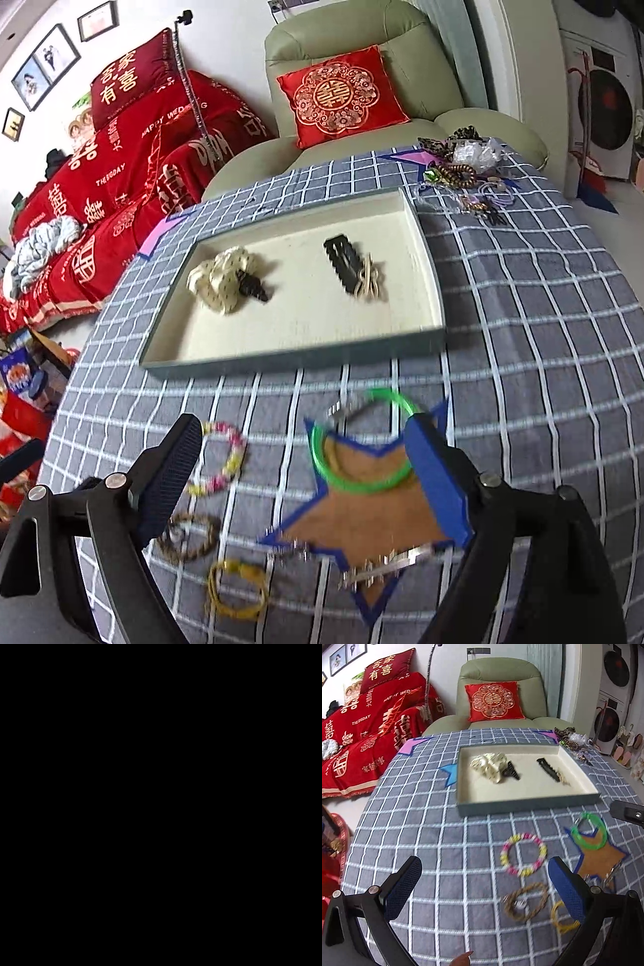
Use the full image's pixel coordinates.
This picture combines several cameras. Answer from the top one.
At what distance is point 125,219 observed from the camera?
3.667ft

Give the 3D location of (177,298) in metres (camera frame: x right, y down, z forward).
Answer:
(-0.178, -0.031, 0.349)

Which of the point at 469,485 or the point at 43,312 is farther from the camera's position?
the point at 43,312

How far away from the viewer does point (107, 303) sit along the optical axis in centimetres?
46.0

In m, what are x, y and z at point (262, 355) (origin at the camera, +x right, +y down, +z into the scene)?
(-0.046, 0.027, 0.236)

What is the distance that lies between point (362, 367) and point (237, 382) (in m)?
0.113

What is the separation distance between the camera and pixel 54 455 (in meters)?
0.276

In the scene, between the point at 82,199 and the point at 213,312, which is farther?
the point at 82,199

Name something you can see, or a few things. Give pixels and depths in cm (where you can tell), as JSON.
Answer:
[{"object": "green bangle", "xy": [345, 483]}, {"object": "black hair clip", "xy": [345, 262], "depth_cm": 30.6}, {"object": "shallow tray", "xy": [290, 359], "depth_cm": 23.8}, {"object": "cream scrunchie", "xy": [216, 282], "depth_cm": 31.3}]

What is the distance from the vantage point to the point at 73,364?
735 millimetres

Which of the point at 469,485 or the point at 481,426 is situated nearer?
the point at 469,485

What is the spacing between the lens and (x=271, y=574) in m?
0.154

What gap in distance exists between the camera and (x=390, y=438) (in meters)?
0.198

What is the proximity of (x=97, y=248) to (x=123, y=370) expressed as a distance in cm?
125.8

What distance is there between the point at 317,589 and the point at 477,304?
254mm

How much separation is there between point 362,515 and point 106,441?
29.5 centimetres

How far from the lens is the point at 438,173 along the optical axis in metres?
0.362

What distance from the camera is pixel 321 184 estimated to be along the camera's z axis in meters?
0.467
